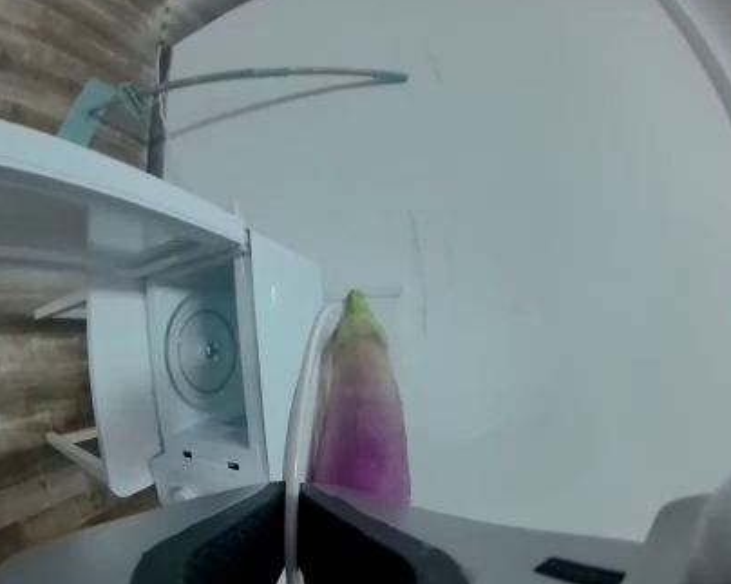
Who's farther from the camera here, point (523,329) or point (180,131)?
Point (180,131).
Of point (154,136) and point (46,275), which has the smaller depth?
Point (46,275).
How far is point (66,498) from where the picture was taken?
~30.2 cm.
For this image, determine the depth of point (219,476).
~30.1 cm.
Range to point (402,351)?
~62.4 cm.
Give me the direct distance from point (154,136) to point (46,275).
~71.9 cm.
